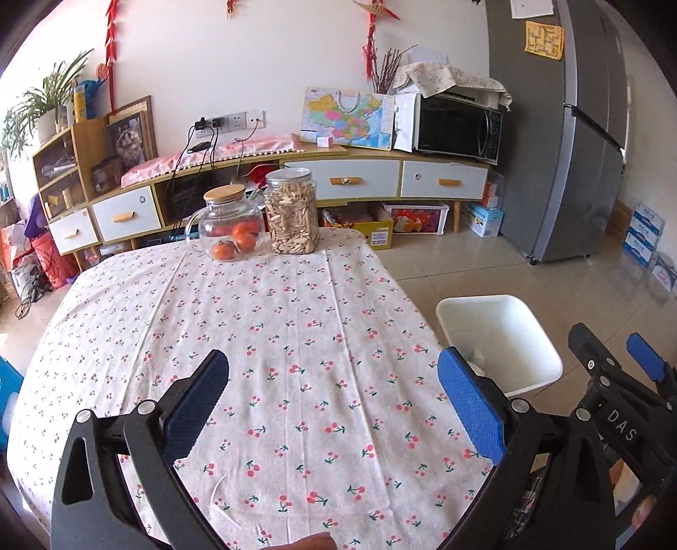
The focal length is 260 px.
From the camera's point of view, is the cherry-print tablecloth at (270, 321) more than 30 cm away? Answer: Yes
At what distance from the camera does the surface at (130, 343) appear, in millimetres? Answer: 299
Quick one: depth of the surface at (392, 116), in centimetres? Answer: 99.7
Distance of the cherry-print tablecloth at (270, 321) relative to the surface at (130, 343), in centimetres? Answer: 23.0
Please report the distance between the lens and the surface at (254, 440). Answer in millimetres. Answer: 216
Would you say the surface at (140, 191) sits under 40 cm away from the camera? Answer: No
